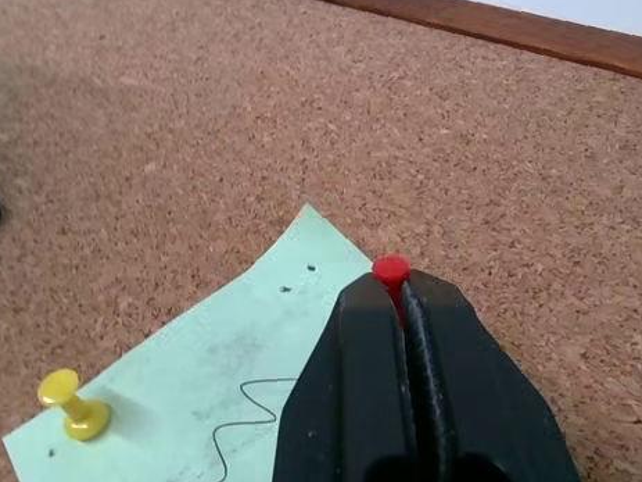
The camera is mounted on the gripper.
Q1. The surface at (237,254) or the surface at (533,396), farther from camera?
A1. the surface at (237,254)

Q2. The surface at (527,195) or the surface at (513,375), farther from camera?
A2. the surface at (527,195)

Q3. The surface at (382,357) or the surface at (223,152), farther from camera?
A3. the surface at (223,152)

